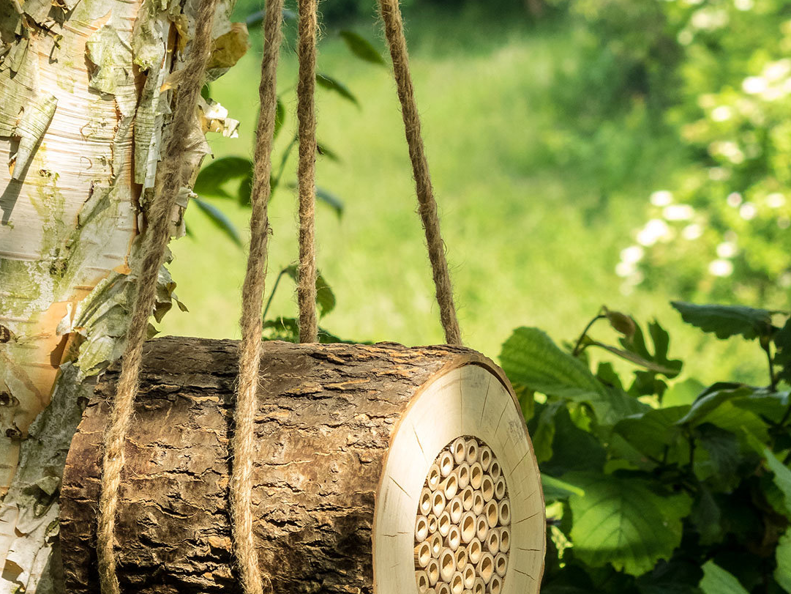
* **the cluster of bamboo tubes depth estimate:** 766 mm
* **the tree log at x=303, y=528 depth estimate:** 708 mm
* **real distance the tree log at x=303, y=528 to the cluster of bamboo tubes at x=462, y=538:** 101 mm
